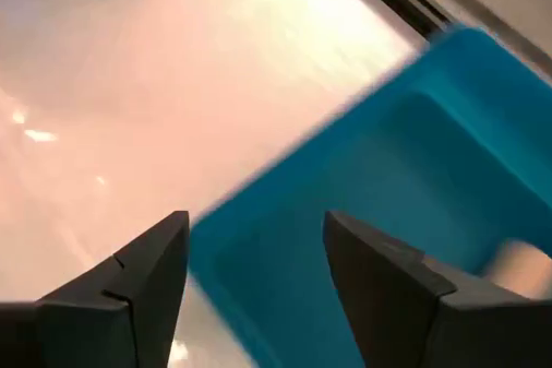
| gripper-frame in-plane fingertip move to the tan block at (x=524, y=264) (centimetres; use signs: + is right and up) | [+18, -8] |
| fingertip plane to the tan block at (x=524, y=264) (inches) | 4 |
